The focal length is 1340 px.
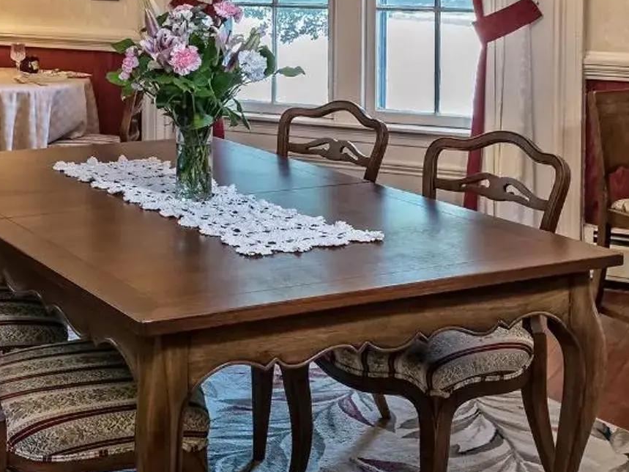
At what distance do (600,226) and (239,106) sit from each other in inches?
83.3

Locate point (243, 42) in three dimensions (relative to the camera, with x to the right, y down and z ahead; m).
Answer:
(-0.18, -0.48, 3.33)

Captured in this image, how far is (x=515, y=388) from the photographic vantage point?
10.4 ft

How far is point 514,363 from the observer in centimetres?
317

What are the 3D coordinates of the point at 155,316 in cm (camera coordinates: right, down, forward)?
(-28, 14, 235)

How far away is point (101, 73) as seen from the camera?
6599 mm

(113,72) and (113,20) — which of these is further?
(113,20)

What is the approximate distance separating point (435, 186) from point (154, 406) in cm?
170

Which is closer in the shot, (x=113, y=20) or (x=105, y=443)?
(x=105, y=443)

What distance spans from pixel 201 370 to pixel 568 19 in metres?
3.64

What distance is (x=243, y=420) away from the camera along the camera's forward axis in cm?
410

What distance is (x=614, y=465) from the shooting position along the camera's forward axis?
3.89 meters

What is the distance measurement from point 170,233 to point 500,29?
10.1 ft

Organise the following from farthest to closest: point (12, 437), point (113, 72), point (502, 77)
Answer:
point (502, 77) → point (113, 72) → point (12, 437)

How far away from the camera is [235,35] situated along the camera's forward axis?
3.30m

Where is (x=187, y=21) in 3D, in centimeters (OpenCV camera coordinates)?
(-31, -53, 327)

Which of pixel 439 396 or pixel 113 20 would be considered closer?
pixel 439 396

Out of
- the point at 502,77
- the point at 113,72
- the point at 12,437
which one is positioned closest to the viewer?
the point at 12,437

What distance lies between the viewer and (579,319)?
9.54 ft

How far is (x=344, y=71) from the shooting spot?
620cm

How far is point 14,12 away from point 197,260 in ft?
14.7

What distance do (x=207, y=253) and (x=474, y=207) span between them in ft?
10.6

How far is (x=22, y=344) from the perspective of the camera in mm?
3178
